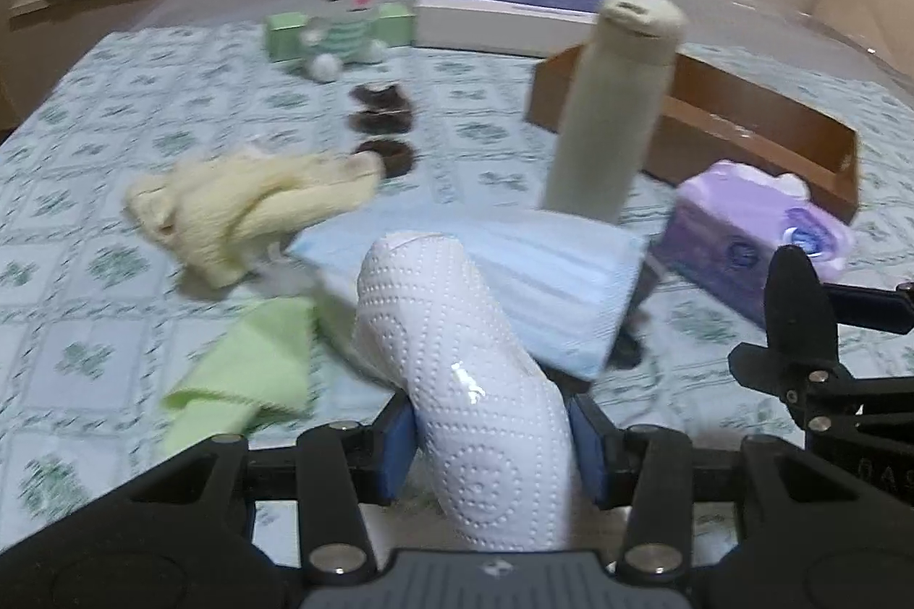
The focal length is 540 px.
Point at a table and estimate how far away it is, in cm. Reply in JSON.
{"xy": [41, 264], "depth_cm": 29.5}
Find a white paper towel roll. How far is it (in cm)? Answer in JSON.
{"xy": [468, 387], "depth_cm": 13.1}
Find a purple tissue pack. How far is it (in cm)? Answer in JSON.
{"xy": [758, 235], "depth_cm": 33.0}
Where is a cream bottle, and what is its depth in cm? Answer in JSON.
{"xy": [613, 119], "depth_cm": 34.8}
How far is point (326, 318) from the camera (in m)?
0.277
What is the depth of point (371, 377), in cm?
28.3
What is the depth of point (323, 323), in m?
0.281
